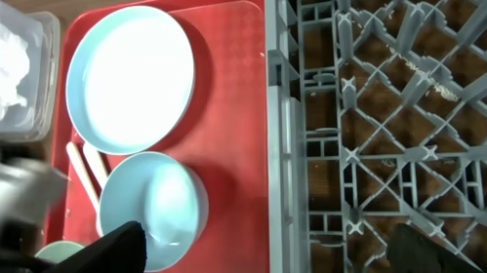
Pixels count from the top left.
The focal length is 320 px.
[INFO] pale blue plate pixel: (131, 68)
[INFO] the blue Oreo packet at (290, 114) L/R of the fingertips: blue Oreo packet not found
